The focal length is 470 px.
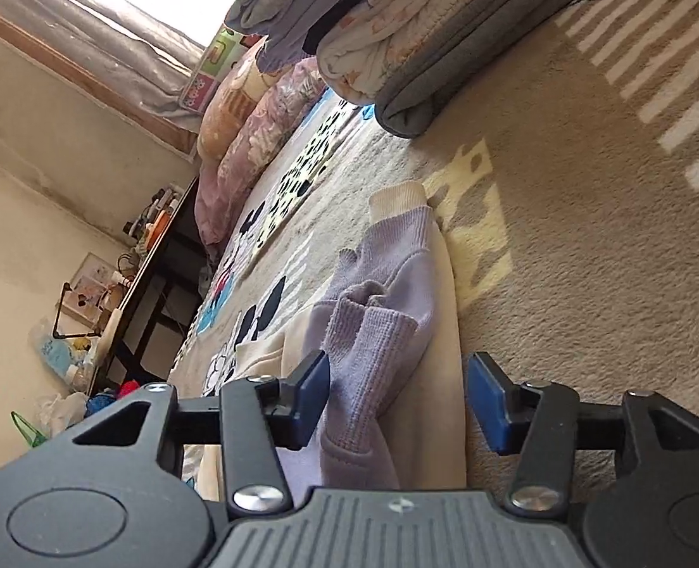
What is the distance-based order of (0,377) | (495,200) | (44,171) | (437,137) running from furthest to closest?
(44,171) > (0,377) > (437,137) > (495,200)

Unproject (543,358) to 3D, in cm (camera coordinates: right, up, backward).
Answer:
(6.5, -2.6, -14.9)

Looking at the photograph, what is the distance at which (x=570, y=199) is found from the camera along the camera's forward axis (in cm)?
17.6

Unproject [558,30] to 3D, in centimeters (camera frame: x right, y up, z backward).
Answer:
(12.5, 15.4, -23.8)

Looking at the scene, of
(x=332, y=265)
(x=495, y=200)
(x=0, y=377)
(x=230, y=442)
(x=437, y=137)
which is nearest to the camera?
(x=230, y=442)

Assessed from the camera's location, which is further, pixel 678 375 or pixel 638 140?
pixel 638 140

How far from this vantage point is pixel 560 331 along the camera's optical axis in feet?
0.49

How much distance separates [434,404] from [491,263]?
8.0 cm

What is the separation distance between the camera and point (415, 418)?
0.497 ft

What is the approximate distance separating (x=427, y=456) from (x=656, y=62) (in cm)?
18.3

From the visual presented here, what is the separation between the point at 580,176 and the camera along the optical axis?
6.90 inches

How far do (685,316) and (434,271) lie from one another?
4.70 inches

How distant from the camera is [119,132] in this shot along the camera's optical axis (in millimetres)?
1862

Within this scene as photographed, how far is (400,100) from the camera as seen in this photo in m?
0.34

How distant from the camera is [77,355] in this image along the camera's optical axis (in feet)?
5.38

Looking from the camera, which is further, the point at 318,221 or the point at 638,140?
the point at 318,221

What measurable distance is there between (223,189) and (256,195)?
266mm

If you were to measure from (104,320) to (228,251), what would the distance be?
1.08 metres

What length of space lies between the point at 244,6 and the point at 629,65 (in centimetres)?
28.1

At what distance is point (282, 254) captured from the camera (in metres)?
0.57

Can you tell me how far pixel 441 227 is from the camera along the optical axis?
0.861ft

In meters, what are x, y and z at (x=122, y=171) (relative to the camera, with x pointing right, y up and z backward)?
(-1.080, 0.504, -2.005)

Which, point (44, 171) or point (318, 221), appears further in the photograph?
point (44, 171)
